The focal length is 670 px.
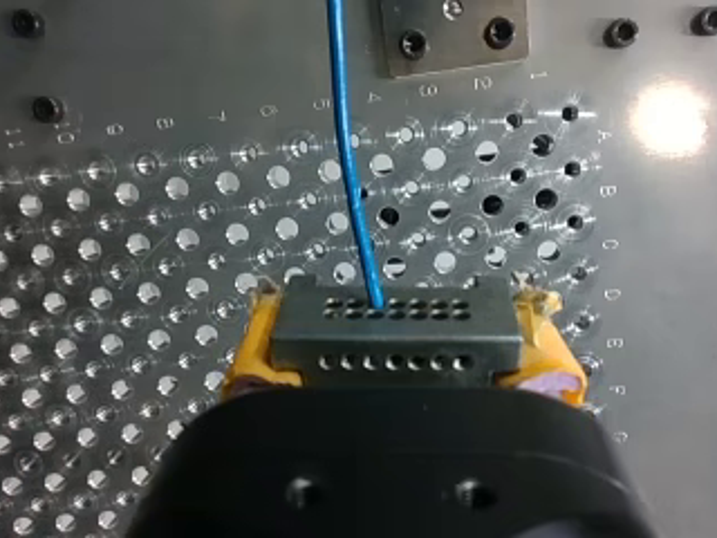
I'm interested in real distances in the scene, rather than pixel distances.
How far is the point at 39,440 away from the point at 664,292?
10.93 inches

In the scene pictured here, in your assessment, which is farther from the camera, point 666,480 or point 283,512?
point 666,480

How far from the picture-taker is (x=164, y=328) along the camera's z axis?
297 millimetres

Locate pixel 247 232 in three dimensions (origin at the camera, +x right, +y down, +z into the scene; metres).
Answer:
(-0.046, -0.015, 0.286)

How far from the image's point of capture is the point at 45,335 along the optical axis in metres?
0.294

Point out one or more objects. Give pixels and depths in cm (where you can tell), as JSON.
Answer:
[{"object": "connector", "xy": [390, 319], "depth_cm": 11.7}, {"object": "blue cable", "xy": [352, 167]}]

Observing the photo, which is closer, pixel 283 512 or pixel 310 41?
pixel 283 512

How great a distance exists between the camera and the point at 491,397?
0.087 meters

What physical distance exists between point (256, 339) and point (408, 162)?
0.173 metres

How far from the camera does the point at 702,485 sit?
291 millimetres

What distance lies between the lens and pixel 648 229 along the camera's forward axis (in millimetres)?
271

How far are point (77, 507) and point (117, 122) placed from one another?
17.3cm

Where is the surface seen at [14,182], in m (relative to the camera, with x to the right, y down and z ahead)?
(-0.137, -0.034, 0.281)

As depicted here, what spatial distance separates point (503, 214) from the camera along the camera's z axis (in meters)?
0.277

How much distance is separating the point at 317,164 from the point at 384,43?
54 mm

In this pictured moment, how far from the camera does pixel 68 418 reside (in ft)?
0.997

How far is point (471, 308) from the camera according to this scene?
4.69 inches
